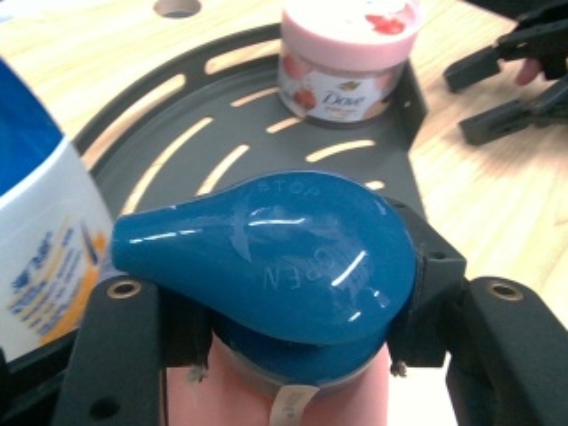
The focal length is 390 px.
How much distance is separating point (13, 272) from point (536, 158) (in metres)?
0.338

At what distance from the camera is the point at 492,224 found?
260 millimetres

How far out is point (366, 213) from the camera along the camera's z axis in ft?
0.246

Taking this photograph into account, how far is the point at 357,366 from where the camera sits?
7.7 centimetres

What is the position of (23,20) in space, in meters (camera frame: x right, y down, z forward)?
(-0.254, -0.189, 0.357)

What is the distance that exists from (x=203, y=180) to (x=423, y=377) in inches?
6.79

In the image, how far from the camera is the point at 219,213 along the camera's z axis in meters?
0.072

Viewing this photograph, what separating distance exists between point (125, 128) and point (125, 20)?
165 mm

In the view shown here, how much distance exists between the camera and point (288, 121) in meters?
0.300

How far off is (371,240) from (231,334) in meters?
0.033

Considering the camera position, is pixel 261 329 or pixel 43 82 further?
pixel 43 82

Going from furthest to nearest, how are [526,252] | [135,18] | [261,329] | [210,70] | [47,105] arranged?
[135,18], [210,70], [47,105], [526,252], [261,329]

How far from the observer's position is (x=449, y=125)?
1.038 ft

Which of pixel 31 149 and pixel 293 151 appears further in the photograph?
pixel 293 151

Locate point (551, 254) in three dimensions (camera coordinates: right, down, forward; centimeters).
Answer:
(16.5, 2.6, 25.0)

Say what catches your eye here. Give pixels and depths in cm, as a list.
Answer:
- pink Dove jar (345, 57): 24.8 cm

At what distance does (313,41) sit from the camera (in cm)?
24.8

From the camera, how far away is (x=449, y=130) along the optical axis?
312mm
